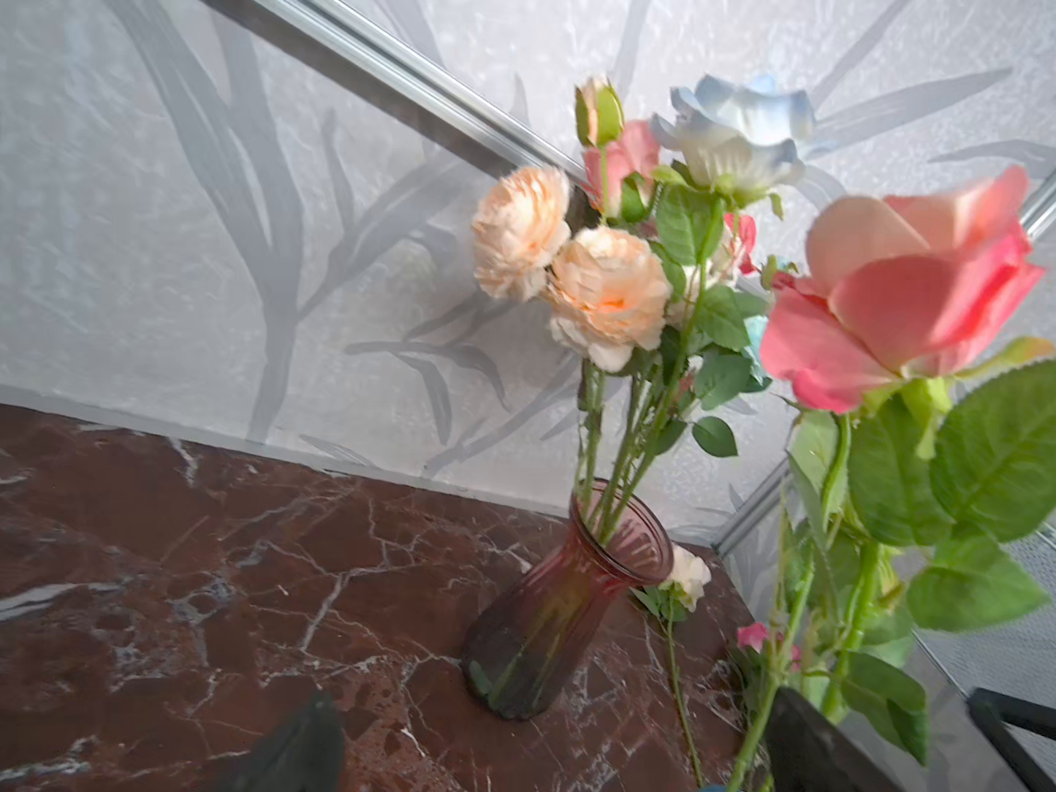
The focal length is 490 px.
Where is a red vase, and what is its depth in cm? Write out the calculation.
Location: (528, 637)
Edge pixels: (474, 694), (646, 508)
Span in pixels = sqrt((646 - 474)^2 + (694 - 508)^2) = 253 px
Actual span: about 22.5 cm
Depth = focal length * actual span / span in pixels = 490 * 22.5 / 253 = 43.6 cm
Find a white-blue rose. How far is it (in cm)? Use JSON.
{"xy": [738, 129], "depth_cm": 25.0}
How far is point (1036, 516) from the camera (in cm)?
13.3
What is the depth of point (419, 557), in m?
0.549
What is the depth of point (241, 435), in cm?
55.3
